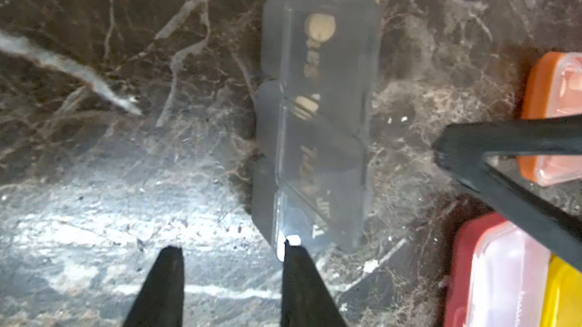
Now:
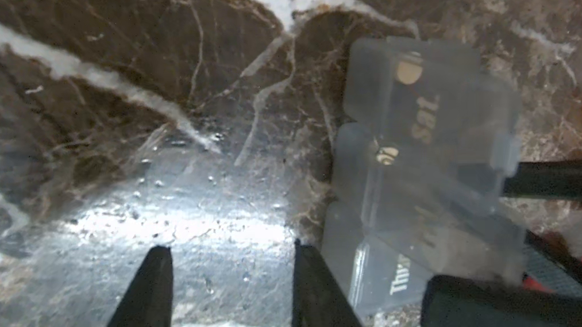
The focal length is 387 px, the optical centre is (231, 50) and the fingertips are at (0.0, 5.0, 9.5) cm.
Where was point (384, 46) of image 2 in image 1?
[291, 3]
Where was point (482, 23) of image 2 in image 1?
out of view
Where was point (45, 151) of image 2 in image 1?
out of view
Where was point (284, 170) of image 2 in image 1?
[208, 129]
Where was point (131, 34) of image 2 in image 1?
out of view
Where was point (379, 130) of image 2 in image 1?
[291, 83]
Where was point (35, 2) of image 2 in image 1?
out of view
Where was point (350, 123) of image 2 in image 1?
[269, 82]
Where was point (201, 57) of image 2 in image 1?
[113, 21]
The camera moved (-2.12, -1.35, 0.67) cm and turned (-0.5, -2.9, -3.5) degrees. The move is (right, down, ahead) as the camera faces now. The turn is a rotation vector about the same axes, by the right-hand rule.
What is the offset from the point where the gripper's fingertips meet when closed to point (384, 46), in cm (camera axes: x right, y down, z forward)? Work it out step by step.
Same point in image 1: (291, 3)
Lens distortion: small
Without the rotation = (291, 3) rotated by (0.5, 2.9, 3.5) degrees = (314, 4)
Parallax in x = 314 - 384 = -70 px
Pixels from centre = 314 - 231 = 83 px
Depth = (focal length × move right - pixels from centre × move ahead) / parallax = (387 × (-2.12) - 83 × 0.67) / (-70) = (-820.44 - 55.61) / (-70) = -876.05 / (-70) = 12.5 cm
Right of the camera = (x - centre x) × depth / focal length = (384 - 231) × 12.5 / 387 = 4.9 cm
Down from the camera = (y - centre y) × depth / focal length = (46 - 50) × 12.5 / 387 = -0.1 cm
From the fingertips = (right, down, depth) - fingertips = (4.9, -0.1, 12.5) - (0.0, 5.0, 9.5) = (4.9, -5.1, 3.0) cm
Between the fingers? no
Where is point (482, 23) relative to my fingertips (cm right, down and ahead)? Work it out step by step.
Same point in image 1: out of view, so can't triangulate
Estimated depth ≈ 15.5 cm
Right of the camera = (x - centre x) × depth / focal length = (482 - 231) × 15.5 / 387 = 10.1 cm
Down from the camera = (y - centre y) × depth / focal length = (23 - 50) × 15.5 / 387 = -1.1 cm
From the fingertips = (right, down, depth) - fingertips = (10.1, -1.1, 15.5) - (0.0, 5.0, 9.5) = (10.1, -6.1, 6.0) cm
Between the fingers? no
